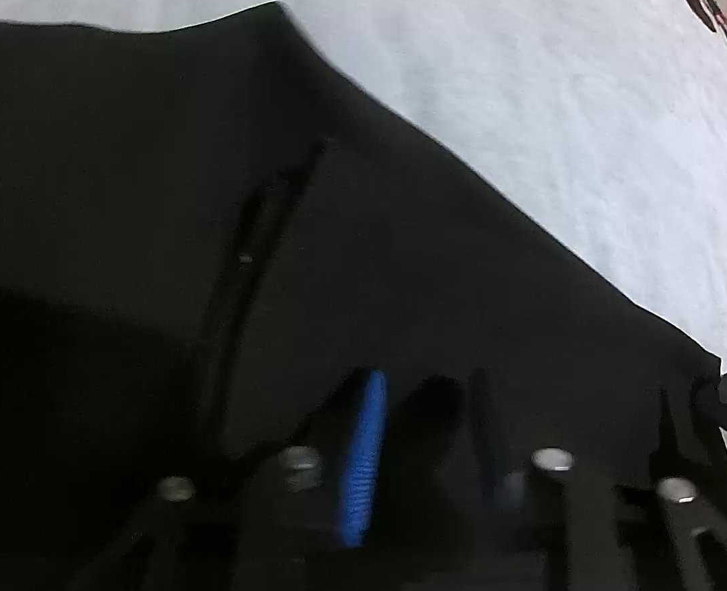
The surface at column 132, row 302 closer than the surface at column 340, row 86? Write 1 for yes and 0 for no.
1
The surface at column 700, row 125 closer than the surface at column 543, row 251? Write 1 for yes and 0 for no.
0
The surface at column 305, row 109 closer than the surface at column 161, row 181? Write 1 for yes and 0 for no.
0
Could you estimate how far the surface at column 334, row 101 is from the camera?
0.159 metres
